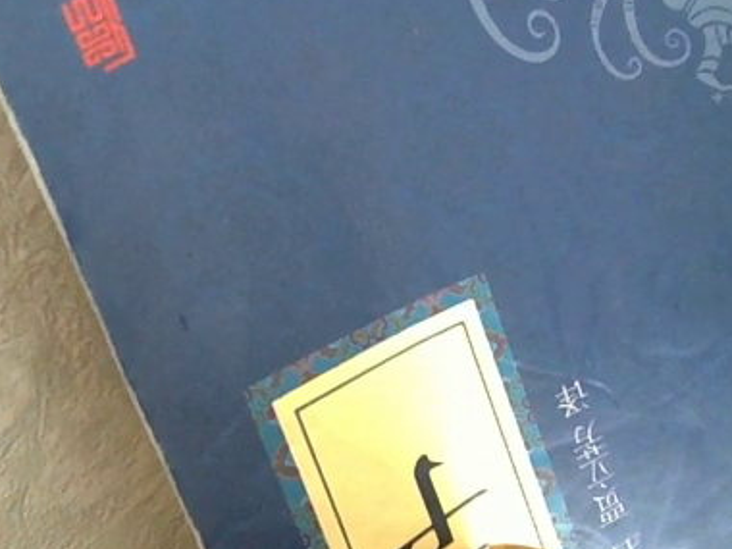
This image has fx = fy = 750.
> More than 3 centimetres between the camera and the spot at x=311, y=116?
yes
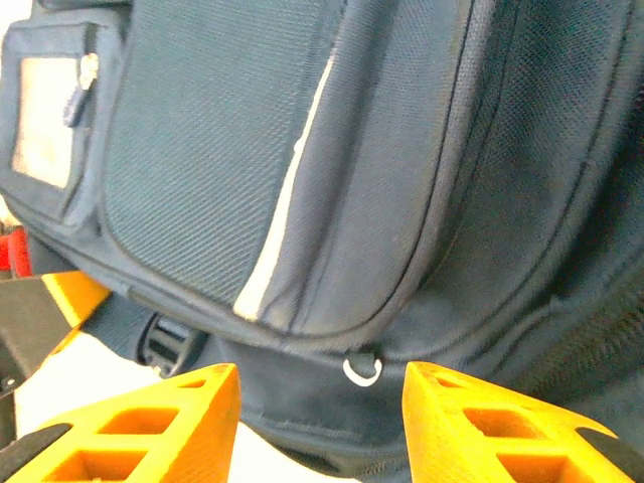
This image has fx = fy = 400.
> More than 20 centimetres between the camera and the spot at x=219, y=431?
no
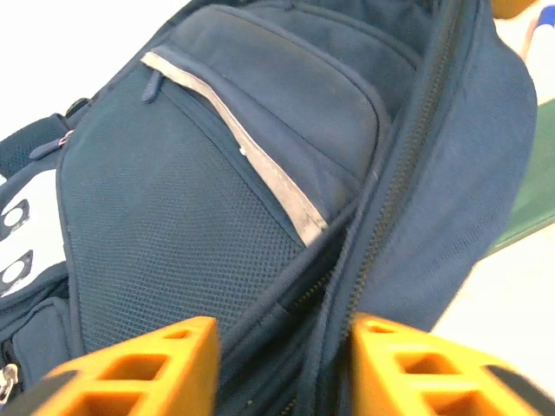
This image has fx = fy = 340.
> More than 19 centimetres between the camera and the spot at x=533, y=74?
yes
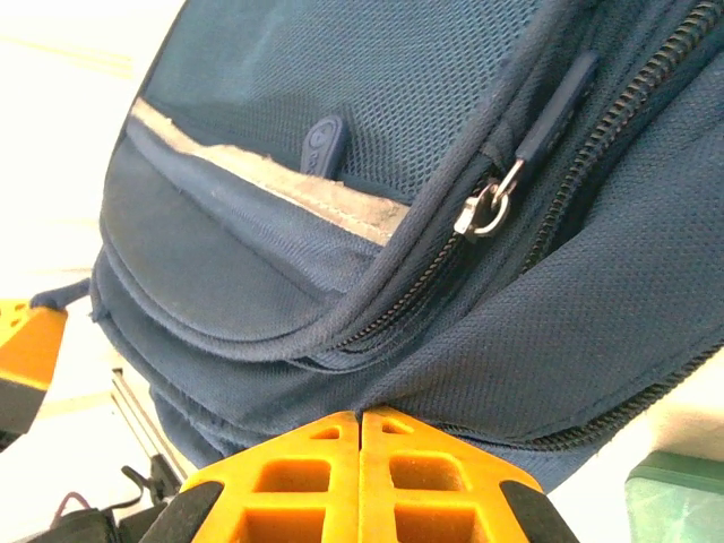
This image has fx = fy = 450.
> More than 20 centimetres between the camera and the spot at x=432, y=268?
no
